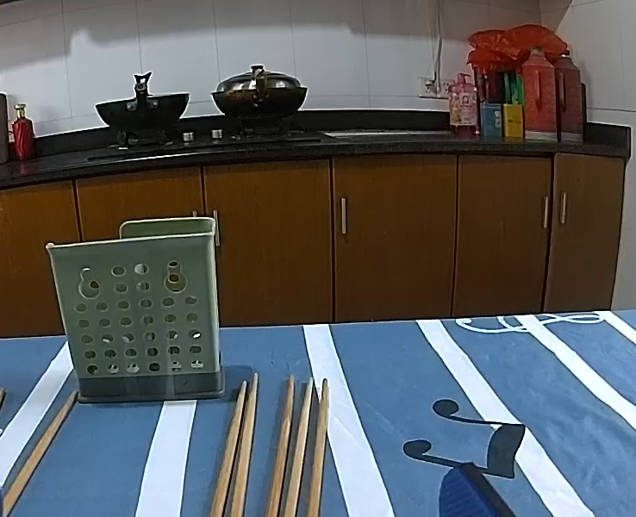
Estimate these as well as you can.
Checking point (319, 154) against point (538, 278), the farther from the camera turns out to be point (538, 278).
Of point (431, 76) and point (327, 289), nearest the camera position is point (327, 289).
From where the picture was taken, point (152, 100) is about 5.0 feet away.
The camera's distance to point (302, 15) comes out to 6.4 feet.
Point (300, 10) is at a depth of 6.4 feet.
